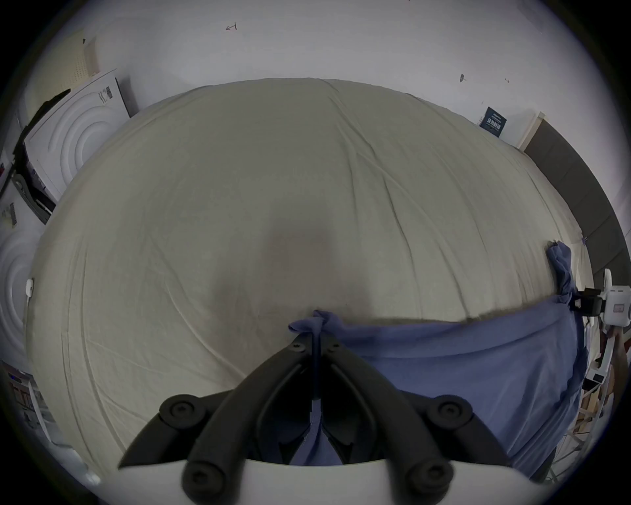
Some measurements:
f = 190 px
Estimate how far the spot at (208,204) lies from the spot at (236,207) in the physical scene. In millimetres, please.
29 mm

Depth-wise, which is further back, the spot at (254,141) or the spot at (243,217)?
the spot at (254,141)

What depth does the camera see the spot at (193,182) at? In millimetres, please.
163 mm

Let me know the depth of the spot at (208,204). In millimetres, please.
150 mm

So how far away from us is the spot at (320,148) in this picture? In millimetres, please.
198 mm

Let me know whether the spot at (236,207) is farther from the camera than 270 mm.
no

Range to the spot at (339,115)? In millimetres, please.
259 mm

